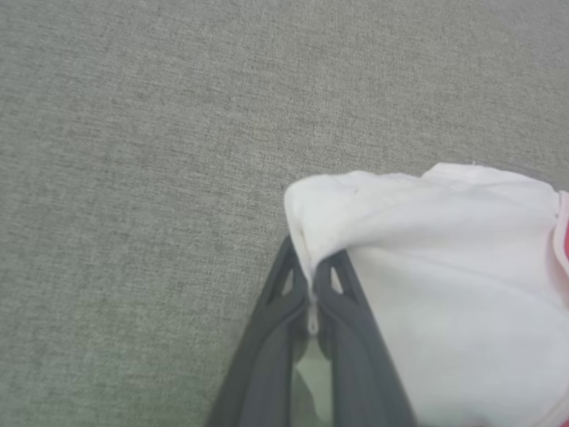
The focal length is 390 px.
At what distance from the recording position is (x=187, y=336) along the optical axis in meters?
0.130

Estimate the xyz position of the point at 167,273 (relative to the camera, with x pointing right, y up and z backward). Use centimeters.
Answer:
(-3.9, -2.0, -13.6)

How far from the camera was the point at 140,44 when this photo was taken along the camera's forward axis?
174mm

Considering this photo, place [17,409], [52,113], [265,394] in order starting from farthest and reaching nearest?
[52,113]
[17,409]
[265,394]

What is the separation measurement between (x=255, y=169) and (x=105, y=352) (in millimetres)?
81

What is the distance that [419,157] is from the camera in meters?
0.168

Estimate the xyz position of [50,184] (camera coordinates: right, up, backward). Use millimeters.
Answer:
(-81, 10, -143)

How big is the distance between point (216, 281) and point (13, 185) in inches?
3.03

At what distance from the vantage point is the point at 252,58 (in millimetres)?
180

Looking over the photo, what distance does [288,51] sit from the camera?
0.607 feet

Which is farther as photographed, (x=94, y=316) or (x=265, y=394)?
(x=94, y=316)

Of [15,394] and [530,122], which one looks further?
[530,122]

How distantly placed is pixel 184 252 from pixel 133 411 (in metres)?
0.051

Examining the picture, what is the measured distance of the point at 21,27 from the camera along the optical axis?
6.73 inches

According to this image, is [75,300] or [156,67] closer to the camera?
[75,300]

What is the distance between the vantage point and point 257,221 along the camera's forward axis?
5.80 inches

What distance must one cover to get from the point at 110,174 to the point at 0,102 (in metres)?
0.052

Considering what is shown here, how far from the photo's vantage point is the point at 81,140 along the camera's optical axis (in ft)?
0.496

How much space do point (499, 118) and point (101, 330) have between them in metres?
0.196

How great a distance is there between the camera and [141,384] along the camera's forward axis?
0.406ft

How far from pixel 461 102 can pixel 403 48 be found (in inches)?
1.68

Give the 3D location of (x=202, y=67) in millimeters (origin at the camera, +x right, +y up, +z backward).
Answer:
(-36, 64, -174)

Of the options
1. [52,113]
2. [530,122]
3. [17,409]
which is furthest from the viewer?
[530,122]
